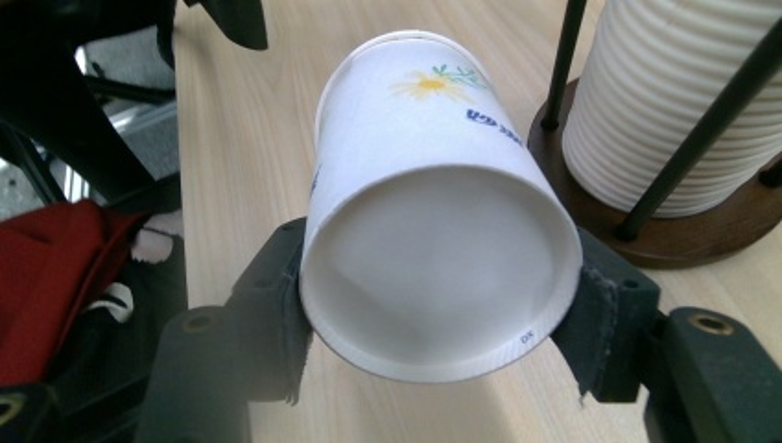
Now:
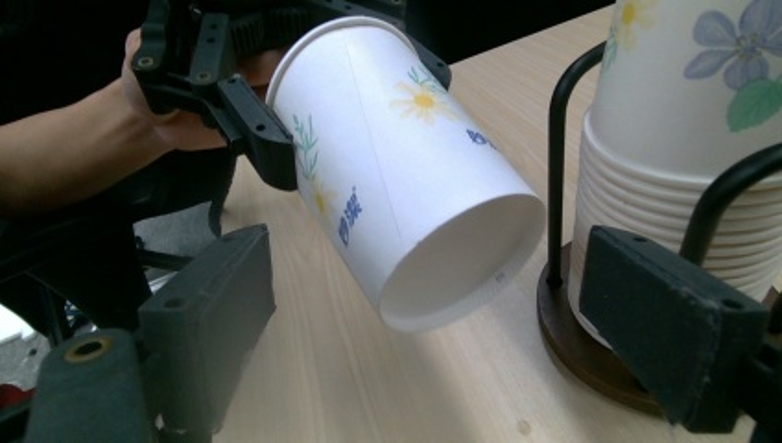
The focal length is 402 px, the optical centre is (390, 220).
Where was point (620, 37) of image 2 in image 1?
out of view
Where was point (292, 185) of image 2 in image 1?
moved
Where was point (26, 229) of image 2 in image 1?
out of view
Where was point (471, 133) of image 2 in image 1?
moved
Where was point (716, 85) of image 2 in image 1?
out of view
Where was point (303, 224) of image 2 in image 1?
[269, 48]
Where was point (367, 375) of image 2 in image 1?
hidden
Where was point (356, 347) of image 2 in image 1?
hidden
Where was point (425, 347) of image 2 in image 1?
hidden
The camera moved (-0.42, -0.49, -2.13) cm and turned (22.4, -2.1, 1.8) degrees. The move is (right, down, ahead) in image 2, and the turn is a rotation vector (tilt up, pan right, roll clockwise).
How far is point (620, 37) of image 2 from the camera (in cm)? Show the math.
In image 1: out of view, so can't triangulate
Estimated depth ≈ 11.9 cm
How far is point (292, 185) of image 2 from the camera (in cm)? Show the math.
In image 1: it moved, so can't triangulate
Estimated depth ≈ 13.4 cm
